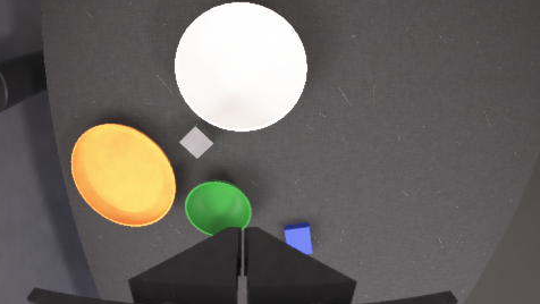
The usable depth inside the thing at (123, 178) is 1.7 centimetres.
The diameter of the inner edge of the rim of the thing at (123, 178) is 17.8 centimetres.
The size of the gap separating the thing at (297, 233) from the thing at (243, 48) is 18.7 centimetres.
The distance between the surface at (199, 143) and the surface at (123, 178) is 15.4 centimetres.
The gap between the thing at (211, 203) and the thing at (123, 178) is 2.1 centimetres.
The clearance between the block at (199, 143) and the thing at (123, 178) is 3.1 centimetres.
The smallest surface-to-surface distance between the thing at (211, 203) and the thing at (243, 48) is 8.5 centimetres.
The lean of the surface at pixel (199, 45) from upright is 50°.
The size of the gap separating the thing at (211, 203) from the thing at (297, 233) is 6.3 centimetres.
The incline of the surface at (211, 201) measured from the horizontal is 0°.
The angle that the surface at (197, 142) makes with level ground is 0°.
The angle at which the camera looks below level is 66°.
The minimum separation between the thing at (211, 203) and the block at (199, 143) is 3.6 centimetres.
